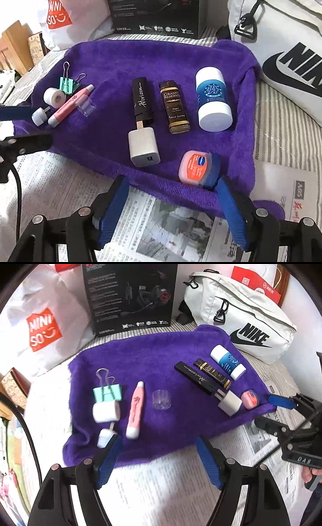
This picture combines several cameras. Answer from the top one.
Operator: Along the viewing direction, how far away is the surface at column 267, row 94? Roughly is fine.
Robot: Close to 21 cm.
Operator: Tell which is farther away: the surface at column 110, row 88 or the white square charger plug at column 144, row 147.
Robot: Probably the surface at column 110, row 88.
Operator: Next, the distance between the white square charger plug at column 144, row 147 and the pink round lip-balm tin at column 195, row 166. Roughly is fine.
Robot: It comes to 5 cm.
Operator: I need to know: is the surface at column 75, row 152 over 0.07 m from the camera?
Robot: yes
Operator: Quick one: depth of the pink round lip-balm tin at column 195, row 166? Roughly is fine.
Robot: Roughly 14 cm.
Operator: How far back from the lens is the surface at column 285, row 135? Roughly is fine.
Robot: It's roughly 17 cm from the lens.
